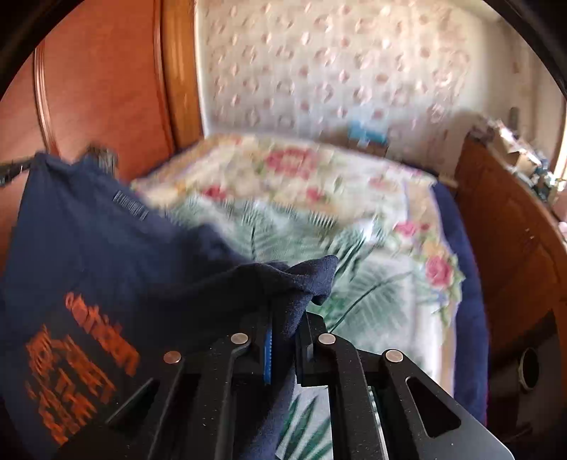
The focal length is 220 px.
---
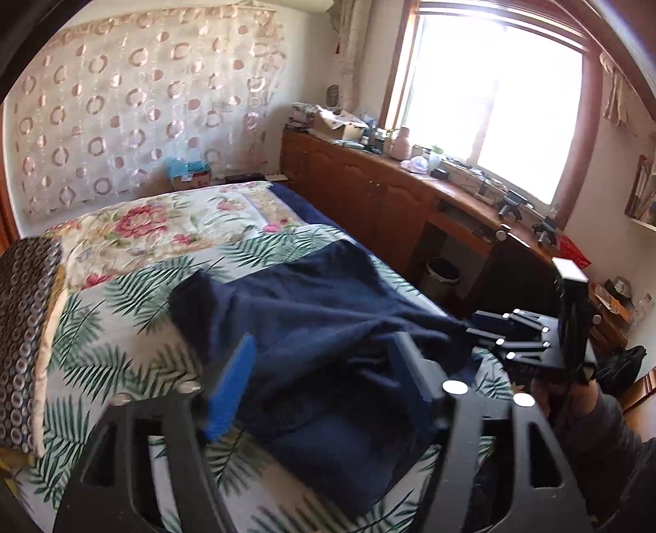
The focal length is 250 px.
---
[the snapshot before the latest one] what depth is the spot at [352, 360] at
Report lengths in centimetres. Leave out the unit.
7
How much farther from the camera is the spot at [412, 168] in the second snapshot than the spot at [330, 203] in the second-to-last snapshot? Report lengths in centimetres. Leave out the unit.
50
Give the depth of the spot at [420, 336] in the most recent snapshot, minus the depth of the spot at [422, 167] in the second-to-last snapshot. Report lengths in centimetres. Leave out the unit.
-123
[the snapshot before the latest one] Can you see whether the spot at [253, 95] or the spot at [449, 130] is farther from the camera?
spot at [253, 95]
